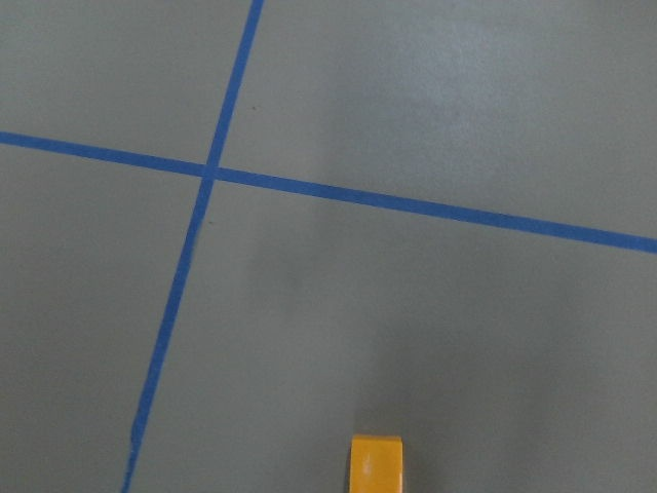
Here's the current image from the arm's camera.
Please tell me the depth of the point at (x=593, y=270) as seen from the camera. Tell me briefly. I'd estimate 31.6 cm.
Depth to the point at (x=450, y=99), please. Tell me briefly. Approximately 35.0 cm.
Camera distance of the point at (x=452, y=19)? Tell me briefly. Around 36.2 cm.
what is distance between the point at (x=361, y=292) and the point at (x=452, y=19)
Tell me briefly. Estimated: 22.0 cm.
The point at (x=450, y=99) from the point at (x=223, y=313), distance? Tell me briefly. It's about 22.7 cm.
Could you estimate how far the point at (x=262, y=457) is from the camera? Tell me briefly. About 31.3 cm from the camera.
